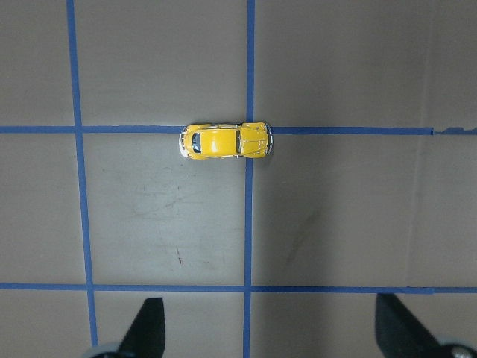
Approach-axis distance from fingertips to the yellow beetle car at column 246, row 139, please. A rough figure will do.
30 cm

